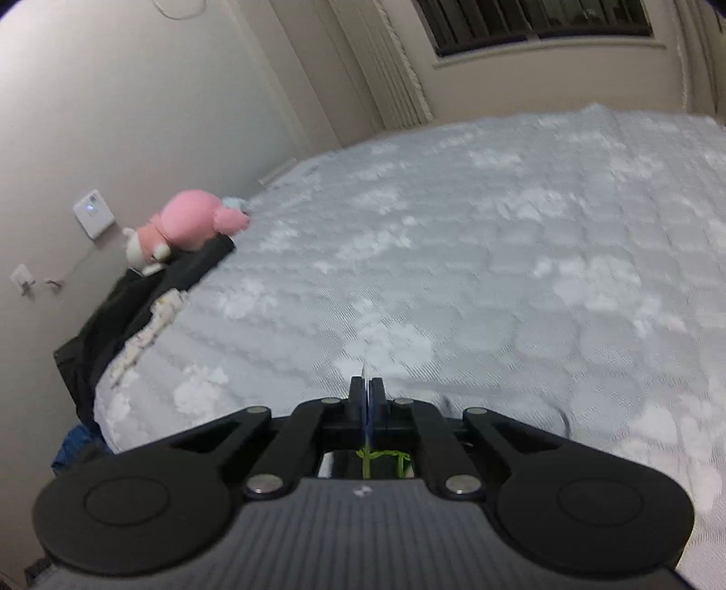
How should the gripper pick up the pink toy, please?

Squeeze gently around its soft body

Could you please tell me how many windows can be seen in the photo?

One

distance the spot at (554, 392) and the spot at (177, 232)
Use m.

Approx. 1.161 metres.

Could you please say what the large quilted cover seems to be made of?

Padded fabric

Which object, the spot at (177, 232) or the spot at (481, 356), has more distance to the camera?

The spot at (177, 232).

